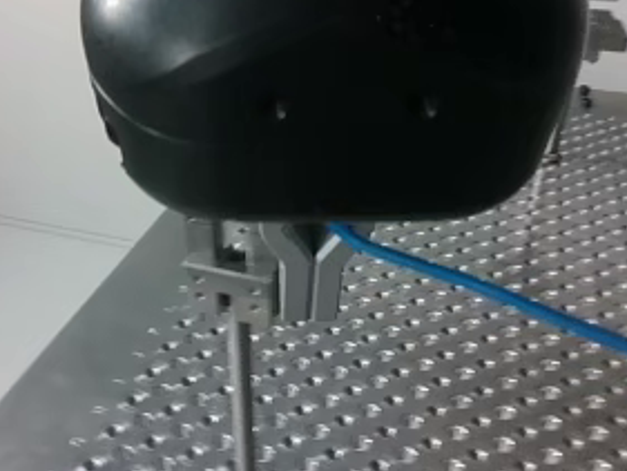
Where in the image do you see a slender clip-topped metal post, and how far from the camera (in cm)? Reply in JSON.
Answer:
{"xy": [242, 405], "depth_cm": 25.2}

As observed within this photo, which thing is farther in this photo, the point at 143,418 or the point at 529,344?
the point at 529,344

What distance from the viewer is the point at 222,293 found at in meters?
0.218

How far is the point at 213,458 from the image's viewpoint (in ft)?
0.979

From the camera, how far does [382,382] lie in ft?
1.138

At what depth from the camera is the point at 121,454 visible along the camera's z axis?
0.300 meters

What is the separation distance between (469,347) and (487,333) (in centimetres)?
1.4

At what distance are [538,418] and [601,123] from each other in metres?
0.367

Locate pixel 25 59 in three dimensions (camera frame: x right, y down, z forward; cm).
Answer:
(-60.8, -37.3, 140.9)

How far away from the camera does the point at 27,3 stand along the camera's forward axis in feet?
4.388

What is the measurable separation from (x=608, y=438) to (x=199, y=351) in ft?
0.657

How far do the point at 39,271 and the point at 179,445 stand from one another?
1386 mm

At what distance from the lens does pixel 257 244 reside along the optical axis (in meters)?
0.210

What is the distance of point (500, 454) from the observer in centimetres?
30.9

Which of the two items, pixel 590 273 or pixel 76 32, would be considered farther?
pixel 76 32

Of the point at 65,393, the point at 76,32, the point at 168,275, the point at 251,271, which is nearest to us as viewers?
the point at 251,271

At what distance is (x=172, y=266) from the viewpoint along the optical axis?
1.372ft

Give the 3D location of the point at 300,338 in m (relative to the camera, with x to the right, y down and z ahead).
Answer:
(-0.007, 0.056, 0.368)
